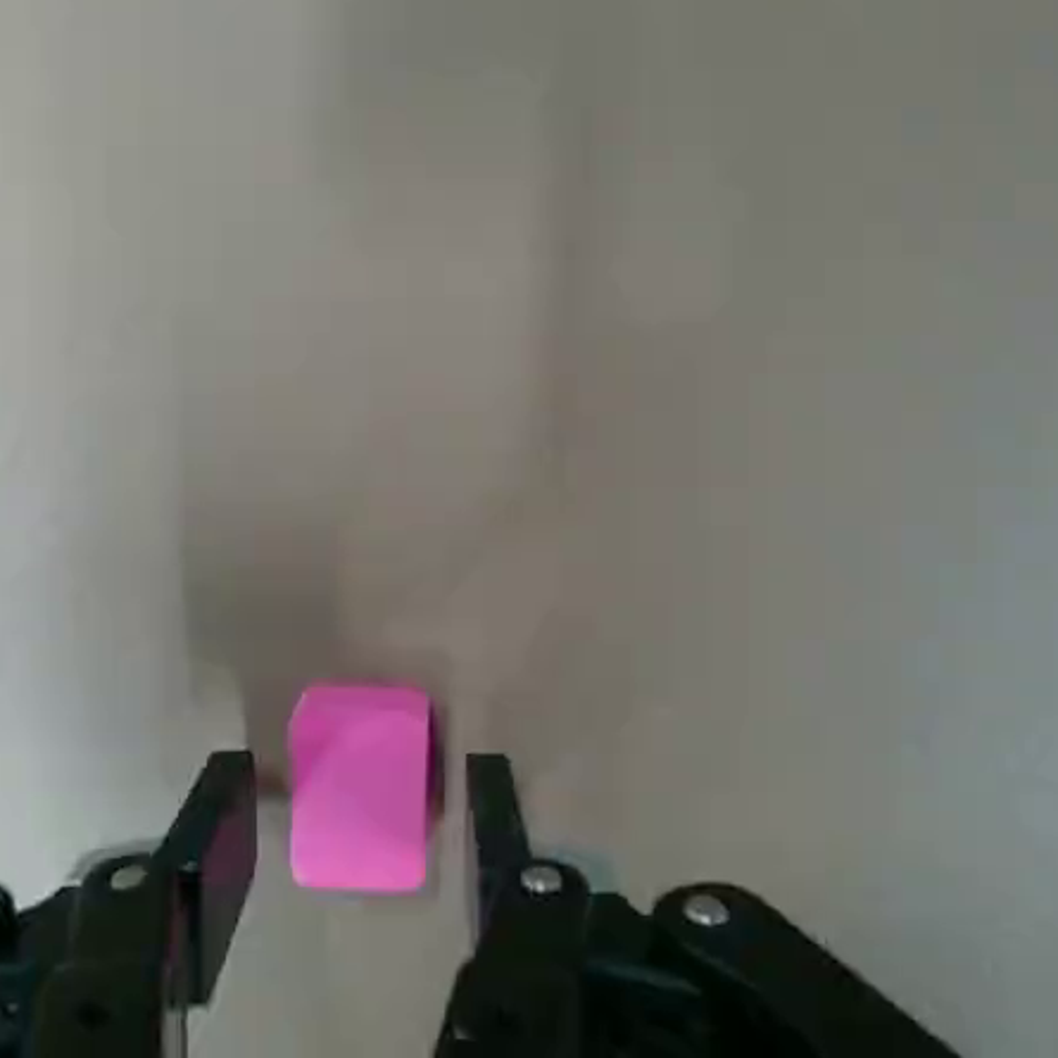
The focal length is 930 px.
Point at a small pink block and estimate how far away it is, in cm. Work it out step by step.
Position in the image: (362, 738)
Edge pixels: (360, 688), (360, 890)
Size in pixels = 890 - 688 = 202 px
Physical size ≈ 3.5 cm
Depth = focal length · physical size / size in pixels = 930 · 3.5 / 202 = 16.1 cm
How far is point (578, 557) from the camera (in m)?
0.158
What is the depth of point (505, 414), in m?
0.154
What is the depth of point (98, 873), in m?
0.107
